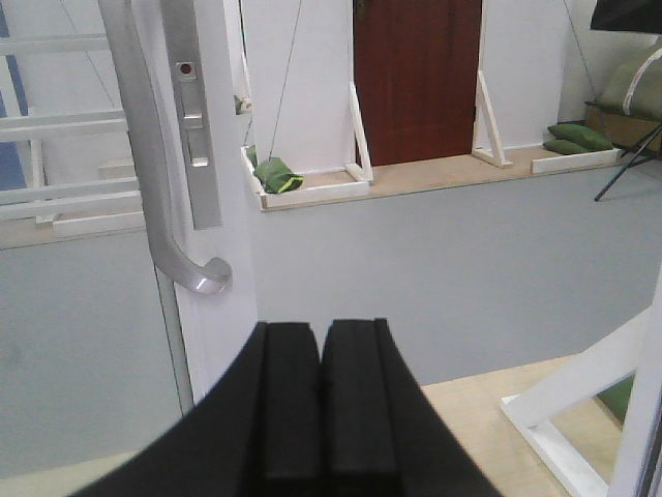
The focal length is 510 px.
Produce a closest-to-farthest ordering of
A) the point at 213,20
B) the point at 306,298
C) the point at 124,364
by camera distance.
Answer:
the point at 213,20
the point at 124,364
the point at 306,298

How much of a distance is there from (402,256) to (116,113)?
181.0 centimetres

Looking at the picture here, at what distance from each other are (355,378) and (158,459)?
3.6 centimetres

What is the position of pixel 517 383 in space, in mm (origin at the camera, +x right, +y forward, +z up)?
(538, 1408, -431)

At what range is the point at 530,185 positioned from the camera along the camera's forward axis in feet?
9.450

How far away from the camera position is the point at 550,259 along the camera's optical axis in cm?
209.0

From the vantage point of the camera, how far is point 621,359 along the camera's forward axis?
907 millimetres

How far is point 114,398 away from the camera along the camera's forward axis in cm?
146.0

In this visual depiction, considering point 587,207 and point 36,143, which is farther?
point 587,207

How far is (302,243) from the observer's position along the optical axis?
235.1cm

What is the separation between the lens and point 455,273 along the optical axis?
2.021 m

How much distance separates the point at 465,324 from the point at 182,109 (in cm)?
146.3

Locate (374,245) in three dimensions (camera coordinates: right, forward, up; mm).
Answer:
(244, 2288, -90)

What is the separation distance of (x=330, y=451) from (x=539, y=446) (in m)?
1.298

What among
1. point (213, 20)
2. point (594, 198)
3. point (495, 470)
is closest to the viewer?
point (213, 20)

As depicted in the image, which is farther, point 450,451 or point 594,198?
point 594,198

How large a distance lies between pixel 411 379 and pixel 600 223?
2617mm

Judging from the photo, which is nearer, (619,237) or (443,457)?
(443,457)

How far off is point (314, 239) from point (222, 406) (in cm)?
229.6

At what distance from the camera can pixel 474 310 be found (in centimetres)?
178.3

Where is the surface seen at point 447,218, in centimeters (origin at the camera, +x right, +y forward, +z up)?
(62.3, 251.8, 3.3)

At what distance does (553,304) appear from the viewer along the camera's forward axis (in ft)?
5.879

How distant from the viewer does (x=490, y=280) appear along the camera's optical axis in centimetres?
196.5
